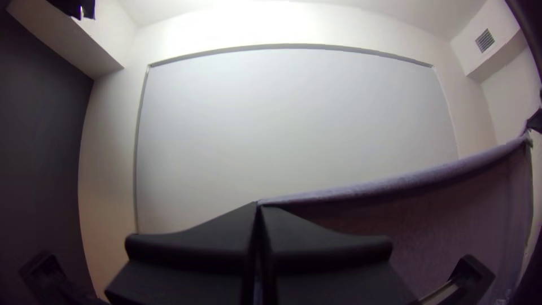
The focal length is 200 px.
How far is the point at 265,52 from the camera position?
898 mm

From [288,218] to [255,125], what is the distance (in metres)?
0.781

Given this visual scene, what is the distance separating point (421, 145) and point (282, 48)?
891 millimetres

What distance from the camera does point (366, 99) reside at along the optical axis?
0.812 m

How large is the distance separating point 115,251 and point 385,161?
58.83 inches

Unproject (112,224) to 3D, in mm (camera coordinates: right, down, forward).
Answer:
(-817, 384, 822)

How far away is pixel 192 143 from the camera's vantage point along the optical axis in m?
0.850

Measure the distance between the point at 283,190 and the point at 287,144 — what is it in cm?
19.1

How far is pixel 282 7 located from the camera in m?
0.940

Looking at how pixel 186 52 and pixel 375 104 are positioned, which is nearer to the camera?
pixel 375 104

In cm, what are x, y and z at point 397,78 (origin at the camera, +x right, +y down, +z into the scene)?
(77.9, -43.5, 81.5)

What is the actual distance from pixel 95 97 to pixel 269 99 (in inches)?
47.92

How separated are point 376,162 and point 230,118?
27.19 inches

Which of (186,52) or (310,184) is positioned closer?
(310,184)

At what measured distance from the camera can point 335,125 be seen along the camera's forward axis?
0.806 meters

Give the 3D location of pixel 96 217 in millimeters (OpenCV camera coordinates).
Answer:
(-980, 370, 840)

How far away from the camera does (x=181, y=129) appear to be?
34.13 inches

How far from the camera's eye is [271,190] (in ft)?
2.574

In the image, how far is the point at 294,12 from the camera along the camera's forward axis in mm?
926

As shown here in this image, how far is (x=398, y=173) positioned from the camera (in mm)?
741

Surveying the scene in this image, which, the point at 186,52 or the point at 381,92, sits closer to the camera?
the point at 381,92
